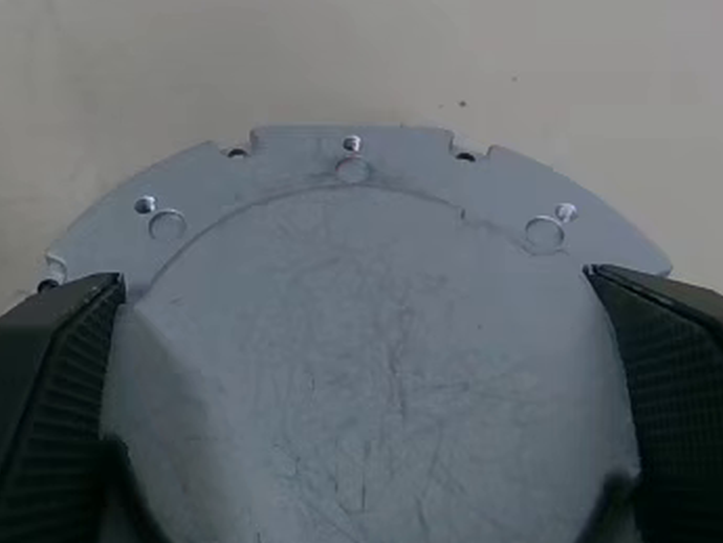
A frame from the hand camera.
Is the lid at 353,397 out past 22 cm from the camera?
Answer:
no
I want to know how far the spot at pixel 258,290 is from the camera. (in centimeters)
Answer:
9.5 cm
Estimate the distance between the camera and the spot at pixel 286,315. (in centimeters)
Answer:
9.3 cm
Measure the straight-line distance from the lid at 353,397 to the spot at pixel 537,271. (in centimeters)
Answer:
2.7 cm
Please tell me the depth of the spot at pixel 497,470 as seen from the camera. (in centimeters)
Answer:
8.5 cm
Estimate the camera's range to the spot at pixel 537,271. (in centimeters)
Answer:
9.9 cm
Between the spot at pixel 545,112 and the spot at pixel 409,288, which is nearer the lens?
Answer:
the spot at pixel 409,288
